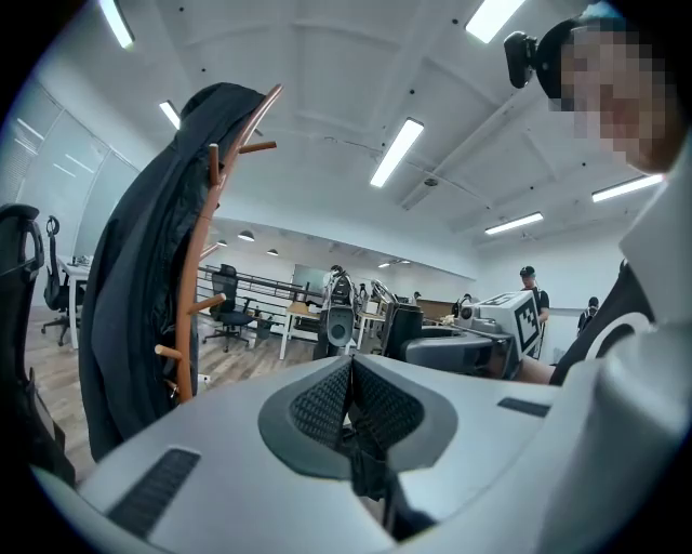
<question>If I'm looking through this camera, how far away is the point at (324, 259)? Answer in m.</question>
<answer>4.316</answer>
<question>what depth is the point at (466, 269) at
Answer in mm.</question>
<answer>3911</answer>
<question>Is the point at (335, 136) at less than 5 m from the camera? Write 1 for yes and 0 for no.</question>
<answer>1</answer>
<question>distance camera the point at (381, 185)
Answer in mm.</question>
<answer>2301</answer>
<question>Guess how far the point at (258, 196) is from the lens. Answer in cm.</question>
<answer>301.3</answer>
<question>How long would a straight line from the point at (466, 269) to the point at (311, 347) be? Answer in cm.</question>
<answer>432.5</answer>
